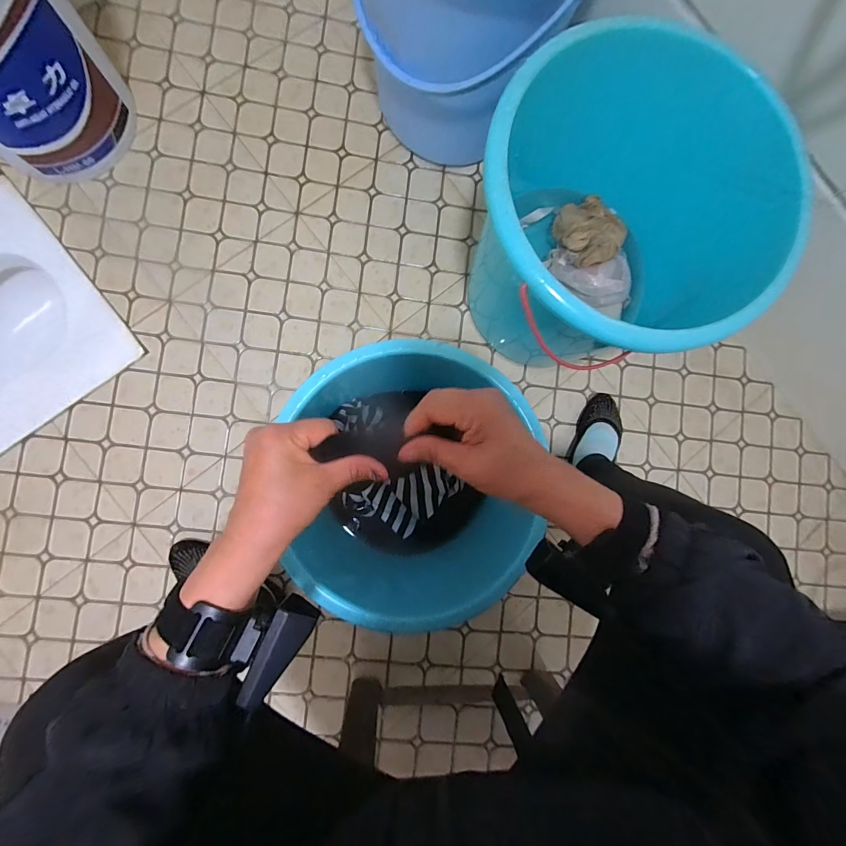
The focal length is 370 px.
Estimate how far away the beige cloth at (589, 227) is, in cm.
67.1
